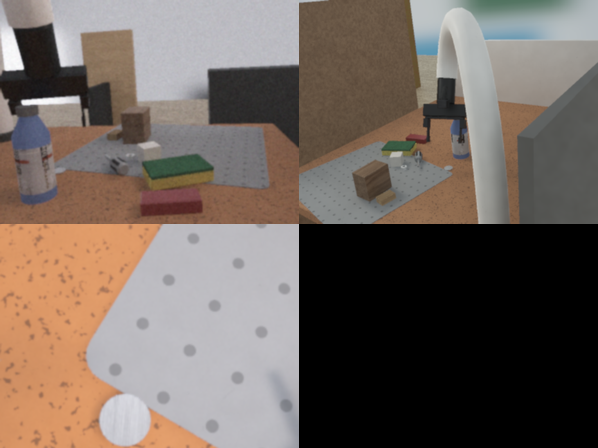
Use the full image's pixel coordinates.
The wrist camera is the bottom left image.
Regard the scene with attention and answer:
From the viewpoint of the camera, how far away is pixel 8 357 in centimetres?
18.6

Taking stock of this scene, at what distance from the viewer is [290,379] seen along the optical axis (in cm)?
19.5

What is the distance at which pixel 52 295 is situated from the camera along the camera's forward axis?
0.641 feet

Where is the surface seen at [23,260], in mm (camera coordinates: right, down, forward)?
(-68, -41, 198)

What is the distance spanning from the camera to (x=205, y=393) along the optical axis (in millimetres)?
190

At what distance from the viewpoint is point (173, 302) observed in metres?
0.20

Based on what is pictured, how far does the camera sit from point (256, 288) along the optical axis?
205mm

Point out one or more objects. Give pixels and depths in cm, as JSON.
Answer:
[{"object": "coin", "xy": [125, 420], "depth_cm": 18.1}]

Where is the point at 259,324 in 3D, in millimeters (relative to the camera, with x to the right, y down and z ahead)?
(58, -6, 200)

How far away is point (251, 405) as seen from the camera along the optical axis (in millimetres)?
190

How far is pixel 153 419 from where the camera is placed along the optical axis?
0.19 metres
